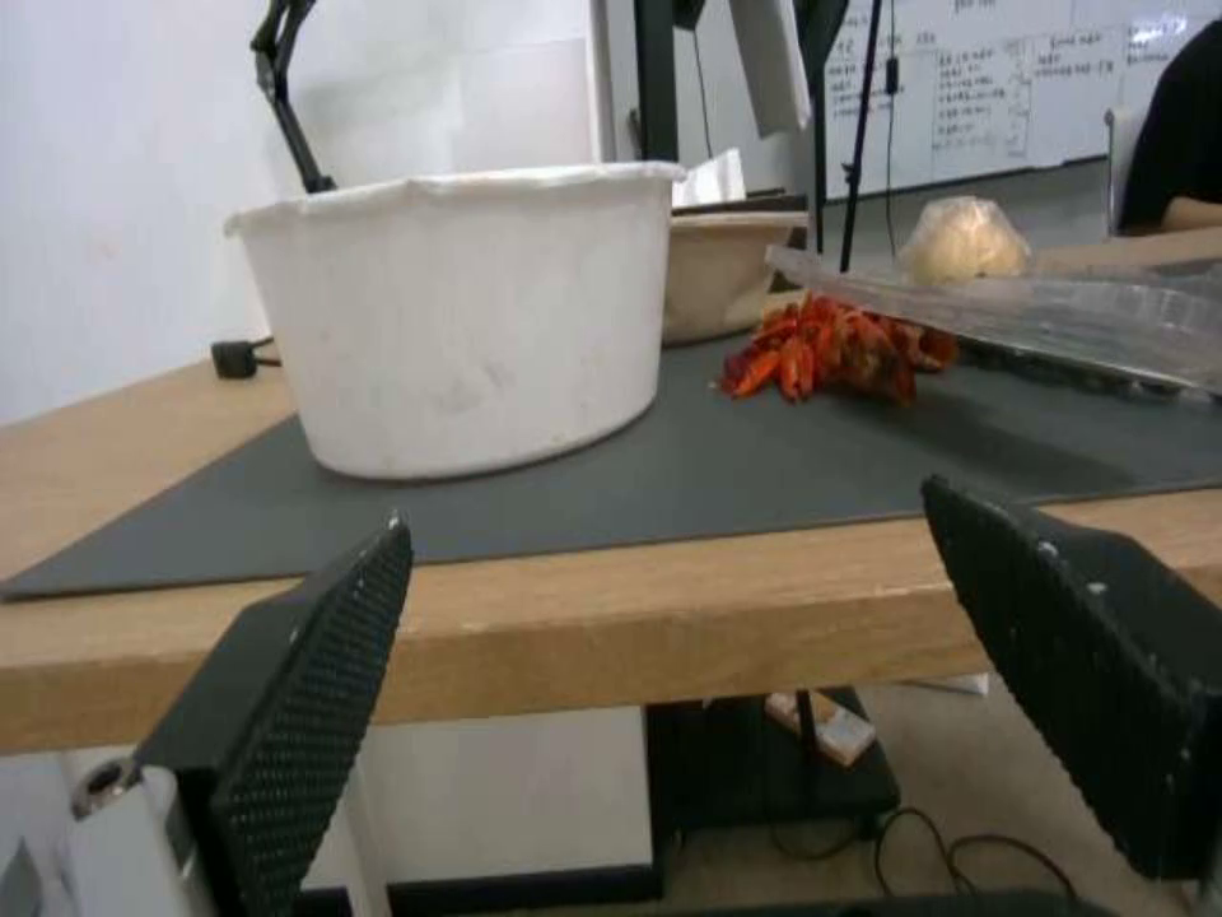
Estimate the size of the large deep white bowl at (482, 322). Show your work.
Physical size ≈ 18.1 cm
Edges: (277, 339), (662, 308)
Size in the image = sqrt((662 - 277)^2 + (339 - 308)^2) = 386 px
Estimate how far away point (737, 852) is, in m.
1.074
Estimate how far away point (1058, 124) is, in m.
2.338
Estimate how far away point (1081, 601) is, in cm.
7.7
